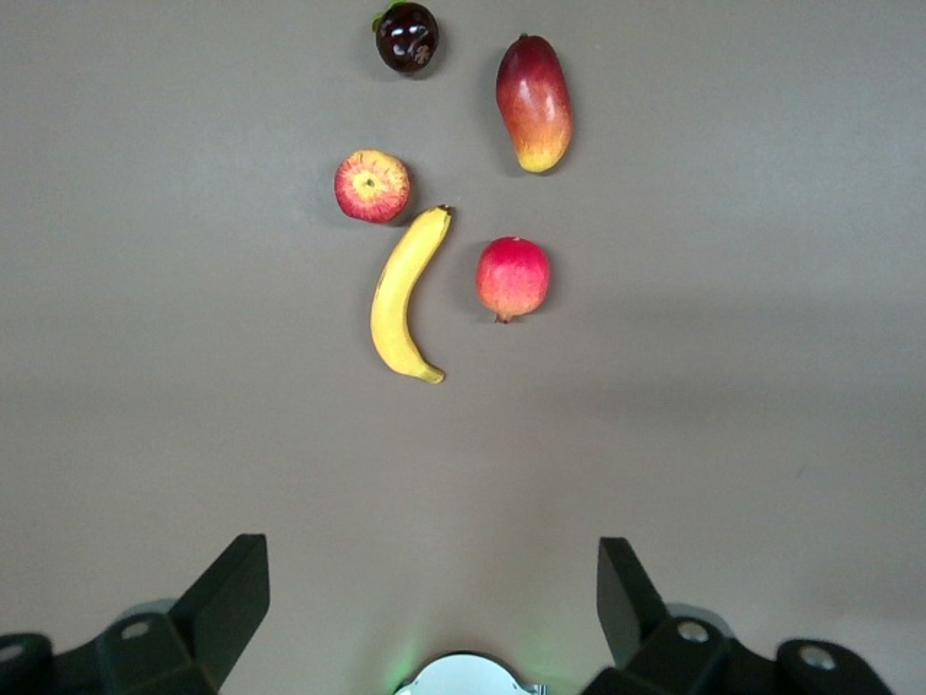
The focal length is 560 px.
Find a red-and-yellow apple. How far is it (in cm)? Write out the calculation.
Position in the image: (371, 180)
Endpoints: (334, 186), (410, 186)
Size in pixels = 410 - 334 = 76 px
Real size ≈ 7.3 cm
Distance = focal length · real size / size in pixels = 560 · 7.3 / 76 = 53.8 cm
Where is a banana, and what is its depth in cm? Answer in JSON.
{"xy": [426, 232], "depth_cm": 57.5}
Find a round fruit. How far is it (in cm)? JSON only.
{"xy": [407, 28], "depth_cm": 51.9}
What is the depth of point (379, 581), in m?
0.708
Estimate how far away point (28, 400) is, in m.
0.681
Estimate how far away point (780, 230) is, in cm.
58.7
